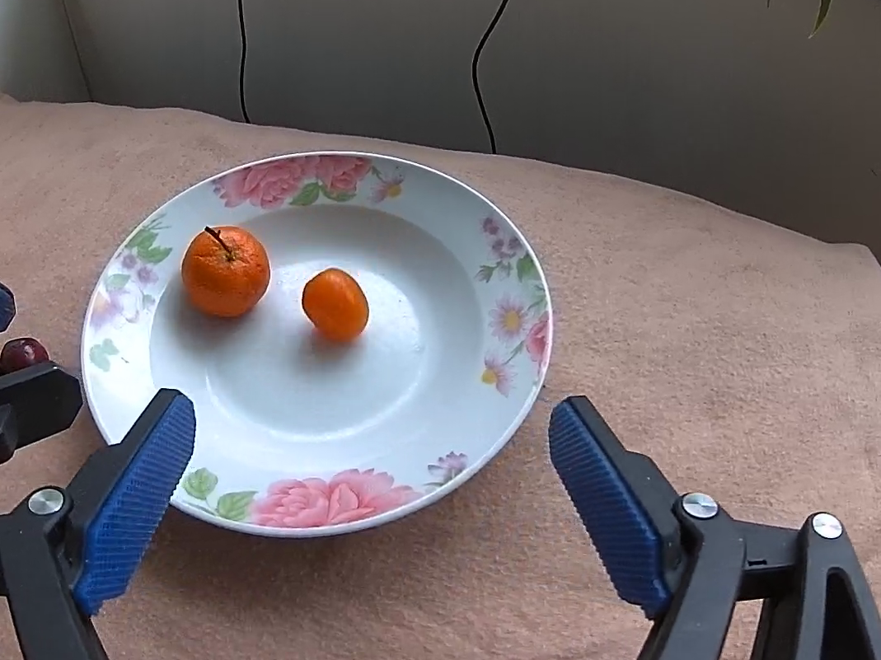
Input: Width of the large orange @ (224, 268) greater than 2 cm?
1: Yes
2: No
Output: 1
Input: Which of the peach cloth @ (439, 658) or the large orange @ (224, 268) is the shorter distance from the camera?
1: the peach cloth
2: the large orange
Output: 1
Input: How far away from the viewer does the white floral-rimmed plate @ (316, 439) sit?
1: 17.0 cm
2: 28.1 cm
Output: 1
